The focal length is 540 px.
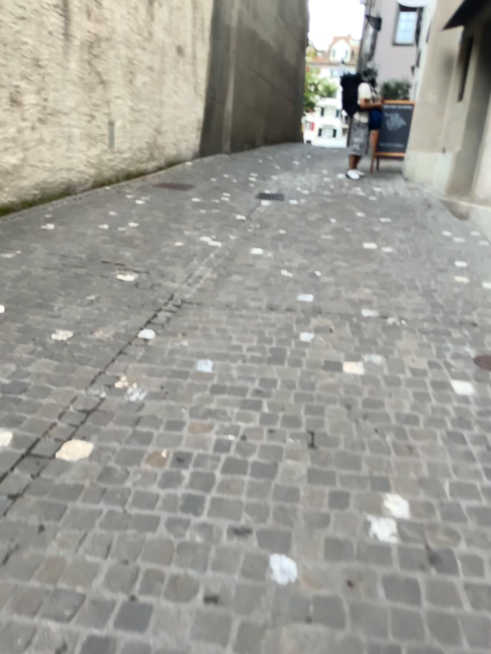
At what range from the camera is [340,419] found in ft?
7.54

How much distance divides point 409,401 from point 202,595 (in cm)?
134

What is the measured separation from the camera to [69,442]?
6.88 feet

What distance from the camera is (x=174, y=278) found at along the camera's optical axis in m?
3.84

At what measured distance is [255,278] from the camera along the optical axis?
12.9 ft

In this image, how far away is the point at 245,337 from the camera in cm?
303

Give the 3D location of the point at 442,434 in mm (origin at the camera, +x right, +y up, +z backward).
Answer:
(808, -468, -2211)

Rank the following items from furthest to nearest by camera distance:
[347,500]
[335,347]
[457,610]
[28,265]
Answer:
[28,265] → [335,347] → [347,500] → [457,610]

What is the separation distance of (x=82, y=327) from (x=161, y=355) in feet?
1.76

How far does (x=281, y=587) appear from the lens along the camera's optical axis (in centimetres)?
151

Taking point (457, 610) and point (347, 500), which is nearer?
point (457, 610)

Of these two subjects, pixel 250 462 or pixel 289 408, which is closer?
pixel 250 462

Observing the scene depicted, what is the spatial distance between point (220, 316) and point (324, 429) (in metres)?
1.24

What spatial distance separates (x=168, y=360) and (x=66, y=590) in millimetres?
1368

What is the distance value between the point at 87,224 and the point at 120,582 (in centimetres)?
384

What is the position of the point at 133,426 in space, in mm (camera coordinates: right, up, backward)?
(-454, -435, -2203)

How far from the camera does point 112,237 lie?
4.62m

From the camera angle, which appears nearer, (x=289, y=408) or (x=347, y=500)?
(x=347, y=500)

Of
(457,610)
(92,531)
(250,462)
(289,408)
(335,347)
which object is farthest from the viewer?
(335,347)

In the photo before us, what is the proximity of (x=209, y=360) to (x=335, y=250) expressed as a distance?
234 cm

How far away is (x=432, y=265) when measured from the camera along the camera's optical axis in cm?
437

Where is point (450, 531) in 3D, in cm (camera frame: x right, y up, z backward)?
(65, -67, -172)

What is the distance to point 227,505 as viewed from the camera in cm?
180
